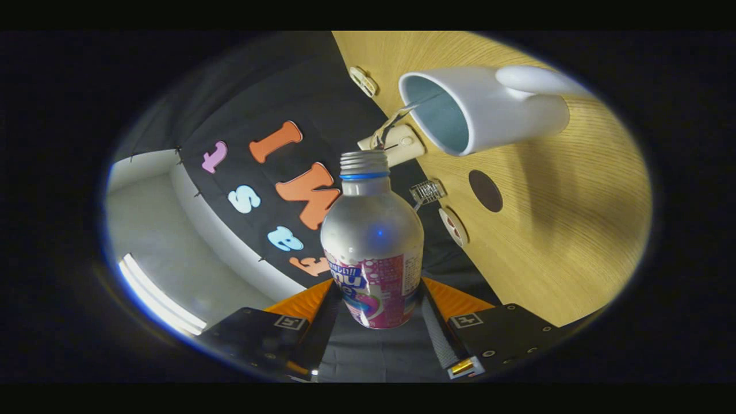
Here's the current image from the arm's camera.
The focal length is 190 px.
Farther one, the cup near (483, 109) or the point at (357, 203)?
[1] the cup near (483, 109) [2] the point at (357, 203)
2
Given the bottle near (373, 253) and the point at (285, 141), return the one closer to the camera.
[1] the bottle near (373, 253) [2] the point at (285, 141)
1
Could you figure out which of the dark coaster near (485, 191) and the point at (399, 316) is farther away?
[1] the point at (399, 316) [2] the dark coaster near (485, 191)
2
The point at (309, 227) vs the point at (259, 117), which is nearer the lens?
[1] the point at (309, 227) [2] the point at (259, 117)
2
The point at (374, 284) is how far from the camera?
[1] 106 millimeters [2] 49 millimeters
1
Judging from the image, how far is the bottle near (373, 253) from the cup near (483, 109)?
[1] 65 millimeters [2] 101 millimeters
2
